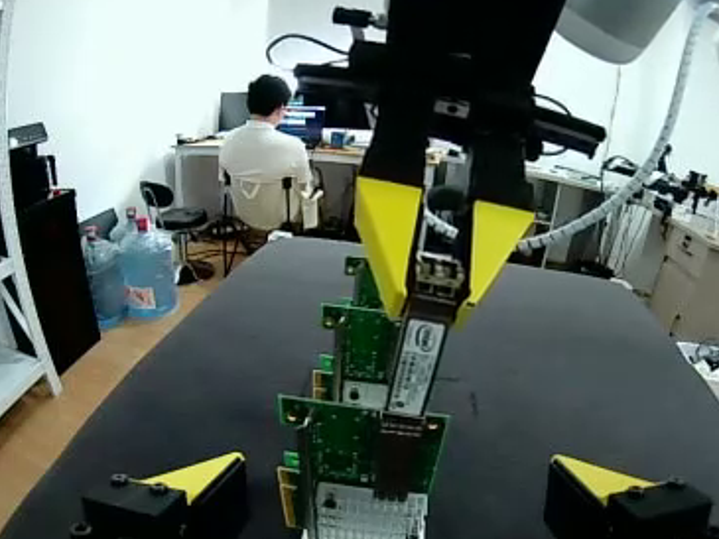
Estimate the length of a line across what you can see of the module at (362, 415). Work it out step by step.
Physical size ≈ 6.5 cm
Endpoints: (280, 396), (444, 435)
Size in the image = √((444 − 280)² + (435 − 396)²) = 169 px
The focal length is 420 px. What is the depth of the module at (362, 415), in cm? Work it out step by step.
Depth = focal length × physical size / size in the image = 420 × 6.5 / 169 = 16.2 cm
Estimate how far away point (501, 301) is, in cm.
59.9
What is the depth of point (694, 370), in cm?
47.3
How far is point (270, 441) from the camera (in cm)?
31.8
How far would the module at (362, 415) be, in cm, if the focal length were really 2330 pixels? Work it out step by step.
Depth = focal length × physical size / size in the image = 2330 × 6.5 / 169 = 89.6 cm
